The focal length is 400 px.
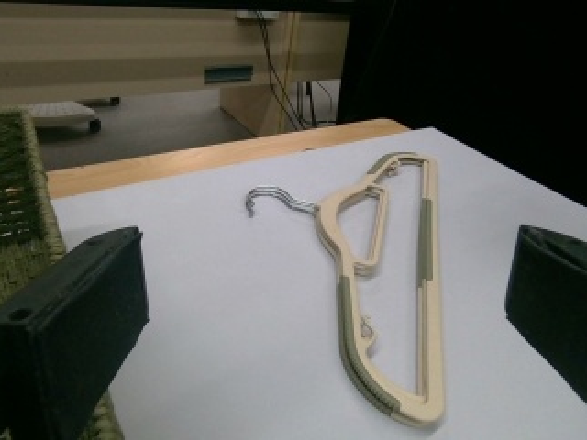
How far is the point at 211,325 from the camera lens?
12.11 inches

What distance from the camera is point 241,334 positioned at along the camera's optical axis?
0.304m

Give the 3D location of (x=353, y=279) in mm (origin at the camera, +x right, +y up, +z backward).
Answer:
(53, -53, -356)

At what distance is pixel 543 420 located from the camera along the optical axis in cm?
28.1

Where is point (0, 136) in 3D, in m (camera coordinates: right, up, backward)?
(-0.223, 0.064, -0.296)

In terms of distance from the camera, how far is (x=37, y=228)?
344 mm

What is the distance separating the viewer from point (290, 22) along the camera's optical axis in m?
1.588

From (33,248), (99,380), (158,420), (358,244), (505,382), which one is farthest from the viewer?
(358,244)

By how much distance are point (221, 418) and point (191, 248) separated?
0.168m

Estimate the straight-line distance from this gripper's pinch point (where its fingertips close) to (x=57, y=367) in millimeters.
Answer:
70

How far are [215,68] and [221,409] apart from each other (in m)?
1.493

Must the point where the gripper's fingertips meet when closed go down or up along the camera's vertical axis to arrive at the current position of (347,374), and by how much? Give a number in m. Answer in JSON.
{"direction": "down", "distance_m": 0.105}

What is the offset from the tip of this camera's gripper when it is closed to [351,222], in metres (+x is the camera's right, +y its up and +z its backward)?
(0.057, 0.004, -0.335)

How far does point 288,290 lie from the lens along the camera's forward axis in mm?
349

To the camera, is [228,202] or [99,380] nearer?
[99,380]

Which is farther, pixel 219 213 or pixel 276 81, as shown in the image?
pixel 276 81

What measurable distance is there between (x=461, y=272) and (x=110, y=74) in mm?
1349

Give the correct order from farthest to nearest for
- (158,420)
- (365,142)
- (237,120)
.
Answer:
(237,120)
(365,142)
(158,420)

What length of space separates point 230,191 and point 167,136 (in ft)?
5.056

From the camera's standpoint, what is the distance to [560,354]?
0.082 metres

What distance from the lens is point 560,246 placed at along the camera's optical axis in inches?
3.25

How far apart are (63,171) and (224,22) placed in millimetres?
1185

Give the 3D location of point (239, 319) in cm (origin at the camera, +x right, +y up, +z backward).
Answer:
(-4.3, -7.9, -31.6)

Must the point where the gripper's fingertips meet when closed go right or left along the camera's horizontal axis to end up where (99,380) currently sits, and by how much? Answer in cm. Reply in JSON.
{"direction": "left", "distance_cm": 4.4}

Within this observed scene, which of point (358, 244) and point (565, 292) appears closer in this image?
point (565, 292)

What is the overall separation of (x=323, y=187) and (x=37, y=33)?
1.172 metres

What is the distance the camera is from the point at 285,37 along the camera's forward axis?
5.316 feet
